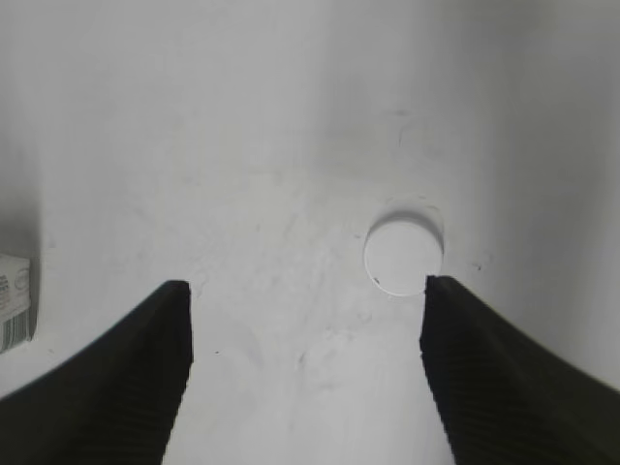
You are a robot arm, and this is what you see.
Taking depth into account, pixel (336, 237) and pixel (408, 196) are 4cm apart.
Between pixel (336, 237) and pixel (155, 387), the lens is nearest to pixel (155, 387).
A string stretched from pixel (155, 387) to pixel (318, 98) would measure 18cm.
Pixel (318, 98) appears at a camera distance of 24cm.
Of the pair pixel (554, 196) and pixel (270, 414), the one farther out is pixel (270, 414).
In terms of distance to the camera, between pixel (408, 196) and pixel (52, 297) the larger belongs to pixel (52, 297).
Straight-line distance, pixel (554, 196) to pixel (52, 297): 29cm.
